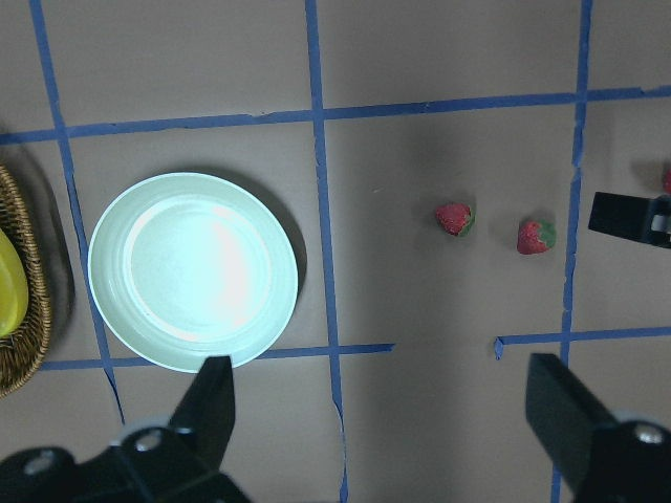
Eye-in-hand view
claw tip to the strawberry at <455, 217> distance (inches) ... 12.1
